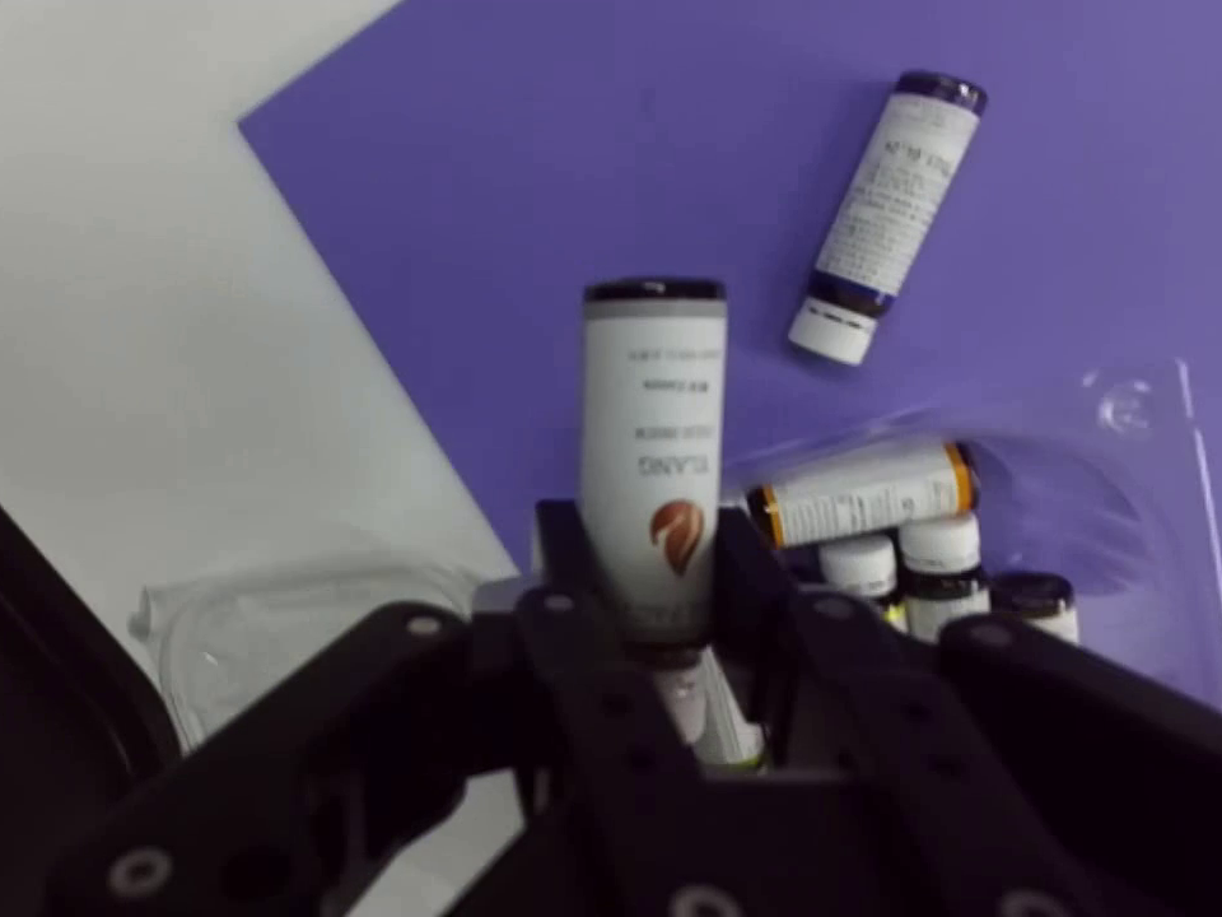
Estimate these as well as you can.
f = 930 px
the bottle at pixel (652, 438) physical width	0.022 metres
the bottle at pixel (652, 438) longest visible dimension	0.058 metres
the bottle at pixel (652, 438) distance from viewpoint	0.145 metres
